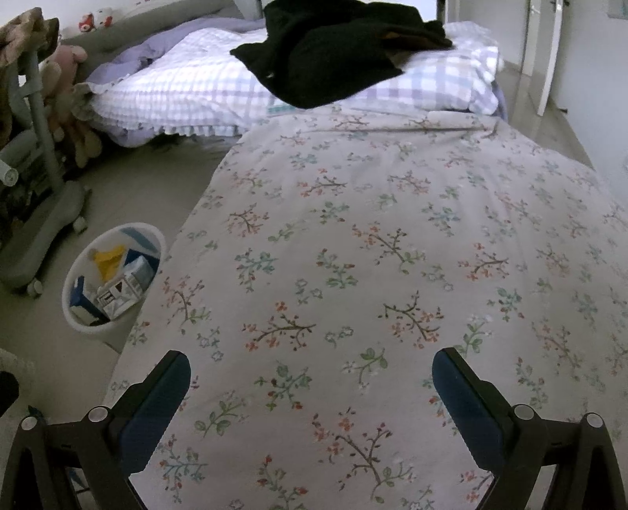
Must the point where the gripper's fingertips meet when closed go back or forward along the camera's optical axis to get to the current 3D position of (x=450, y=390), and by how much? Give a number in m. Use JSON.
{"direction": "back", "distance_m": 0.042}

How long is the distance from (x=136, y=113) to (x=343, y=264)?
1.120 metres

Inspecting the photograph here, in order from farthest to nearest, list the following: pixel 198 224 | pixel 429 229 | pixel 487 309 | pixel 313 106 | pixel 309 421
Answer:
pixel 313 106
pixel 198 224
pixel 429 229
pixel 487 309
pixel 309 421

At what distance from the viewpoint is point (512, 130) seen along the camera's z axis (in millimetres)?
353

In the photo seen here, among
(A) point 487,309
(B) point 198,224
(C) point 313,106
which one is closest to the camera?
(A) point 487,309

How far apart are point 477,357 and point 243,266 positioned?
24.4 cm

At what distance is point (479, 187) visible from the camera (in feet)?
1.003

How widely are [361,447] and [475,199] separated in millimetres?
312

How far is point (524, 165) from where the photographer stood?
0.322m

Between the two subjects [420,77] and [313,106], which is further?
[313,106]

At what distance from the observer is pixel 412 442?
6.02 inches

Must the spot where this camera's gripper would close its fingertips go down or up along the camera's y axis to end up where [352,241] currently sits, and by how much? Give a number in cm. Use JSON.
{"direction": "up", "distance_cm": 5.6}

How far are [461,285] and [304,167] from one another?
0.861ft

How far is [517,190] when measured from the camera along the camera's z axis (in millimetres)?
299

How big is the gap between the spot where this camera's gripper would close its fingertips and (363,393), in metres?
0.094

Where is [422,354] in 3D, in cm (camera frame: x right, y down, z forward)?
(9.2, 7.9, 19.5)

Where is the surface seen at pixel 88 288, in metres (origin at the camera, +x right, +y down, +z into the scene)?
(-0.343, 0.045, 0.299)

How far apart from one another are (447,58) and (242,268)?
461 mm

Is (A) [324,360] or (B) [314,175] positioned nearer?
(A) [324,360]

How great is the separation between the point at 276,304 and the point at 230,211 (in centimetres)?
15.8

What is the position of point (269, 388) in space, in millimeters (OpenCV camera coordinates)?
(-34, 104, 193)

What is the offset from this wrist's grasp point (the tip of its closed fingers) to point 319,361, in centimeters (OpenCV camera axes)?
(0.6, 4.6, 7.4)

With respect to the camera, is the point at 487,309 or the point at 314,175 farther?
the point at 314,175

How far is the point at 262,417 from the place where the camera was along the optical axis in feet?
0.586

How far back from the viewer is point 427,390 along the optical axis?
0.579 ft

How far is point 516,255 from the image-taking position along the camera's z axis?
236mm

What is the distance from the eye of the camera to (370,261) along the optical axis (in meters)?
0.256
